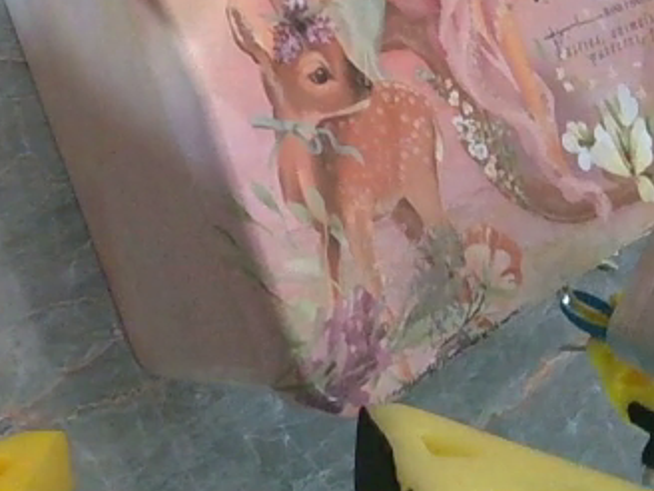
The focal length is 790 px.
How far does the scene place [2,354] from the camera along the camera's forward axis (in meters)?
0.20

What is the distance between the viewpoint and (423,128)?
0.573 feet

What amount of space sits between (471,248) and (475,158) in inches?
0.81

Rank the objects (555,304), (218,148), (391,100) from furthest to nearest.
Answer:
1. (555,304)
2. (391,100)
3. (218,148)

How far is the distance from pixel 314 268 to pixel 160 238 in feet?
0.14

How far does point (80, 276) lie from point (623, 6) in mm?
166

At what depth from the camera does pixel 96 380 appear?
0.22 meters

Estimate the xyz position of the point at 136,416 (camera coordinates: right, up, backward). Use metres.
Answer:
(-0.054, -0.048, -0.222)

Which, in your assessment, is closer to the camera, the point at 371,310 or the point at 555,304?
the point at 371,310

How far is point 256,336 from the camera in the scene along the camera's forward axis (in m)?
0.16

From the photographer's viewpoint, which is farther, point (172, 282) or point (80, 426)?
point (80, 426)

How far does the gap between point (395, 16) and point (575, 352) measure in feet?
0.66

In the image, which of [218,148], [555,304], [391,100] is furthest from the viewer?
[555,304]

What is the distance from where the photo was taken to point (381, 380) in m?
0.16

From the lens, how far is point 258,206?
0.15 metres

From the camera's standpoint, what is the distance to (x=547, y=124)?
0.20 m

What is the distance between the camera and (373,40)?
6.68 inches

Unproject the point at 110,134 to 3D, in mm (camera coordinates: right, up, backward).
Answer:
(-50, 26, -177)

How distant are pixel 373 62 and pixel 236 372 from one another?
7.3cm

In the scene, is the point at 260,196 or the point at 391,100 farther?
the point at 391,100

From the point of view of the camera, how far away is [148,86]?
154 mm

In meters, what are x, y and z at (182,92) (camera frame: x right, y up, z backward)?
(-0.028, 0.029, -0.147)
